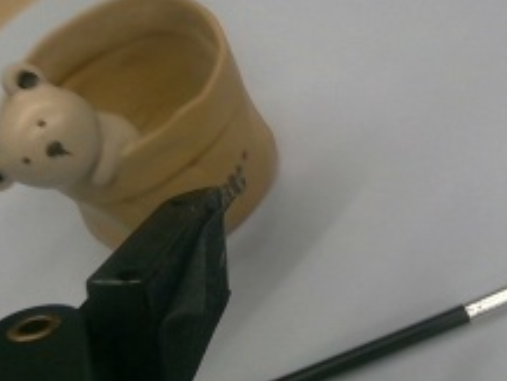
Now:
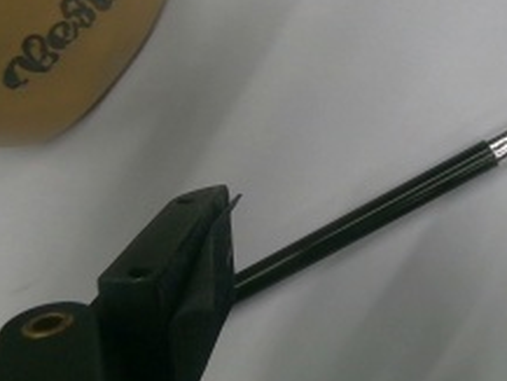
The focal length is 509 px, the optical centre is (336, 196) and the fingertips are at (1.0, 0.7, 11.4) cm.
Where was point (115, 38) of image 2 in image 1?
[236, 211]
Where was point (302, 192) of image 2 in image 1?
[335, 323]
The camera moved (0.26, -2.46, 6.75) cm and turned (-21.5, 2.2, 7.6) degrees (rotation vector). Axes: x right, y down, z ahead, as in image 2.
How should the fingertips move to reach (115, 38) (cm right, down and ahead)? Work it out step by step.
Match in image 1: (236, 211)
Lens distortion: small
With the camera's turn undone = (236, 211) rotated by (21.5, -2.2, -7.6) degrees = (199, 28)
Parallax in x = 199 - 115 = 84 px
Pixels from centre = 199 - 336 = -137 px
Depth = (focal length · move right - pixels from centre · move ahead) / parallax = (509 · 0.26 - (-137) · 6.75) / 84 = (132.34 - (-924.75)) / 84 = 1057.09 / 84 = 12.6 cm
Right of the camera = (x - centre x) · depth / focal length = (115 - 336) · 12.6 / 509 = -5.5 cm
Down from the camera = (y - centre y) · depth / focal length = (38 - 196) · 12.6 / 509 = -3.9 cm
From the fingertips = (right, down, depth) - fingertips = (-5.5, -3.9, 12.6) - (1.0, 0.7, 11.4) = (-6.5, -4.6, 1.2) cm
Between the fingers? no
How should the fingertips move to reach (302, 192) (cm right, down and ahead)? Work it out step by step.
Match in image 1: (335, 323)
Lens distortion: small
With the camera's turn undone = (335, 323) rotated by (21.5, -2.2, -7.6) degrees = (319, 130)
Parallax in y = 130 - 192 = -62 px
Pixels from centre = 130 - 196 = -66 px
Depth = (focal length · move down - pixels from centre · move ahead) / parallax = (509 · (-2.46) - (-66) · 6.75) / (-62) = (-1252.14 - (-445.5)) / (-62) = -806.64 / (-62) = 13.0 cm
Right of the camera = (x - centre x) · depth / focal length = (302 - 336) · 13.0 / 509 = -0.9 cm
Down from the camera = (y - centre y) · depth / focal length = (192 - 196) · 13.0 / 509 = -0.1 cm
From the fingertips = (right, down, depth) - fingertips = (-0.9, -0.1, 13.0) - (1.0, 0.7, 11.4) = (-1.9, -0.8, 1.6) cm
Between the fingers? no
